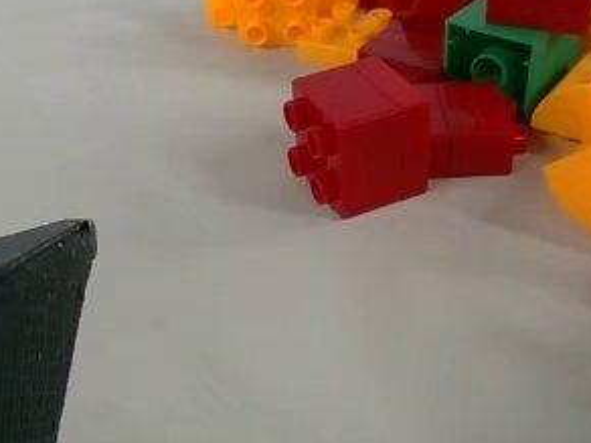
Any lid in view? No.
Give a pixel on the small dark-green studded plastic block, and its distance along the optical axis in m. x=513, y=55, 0.241 m
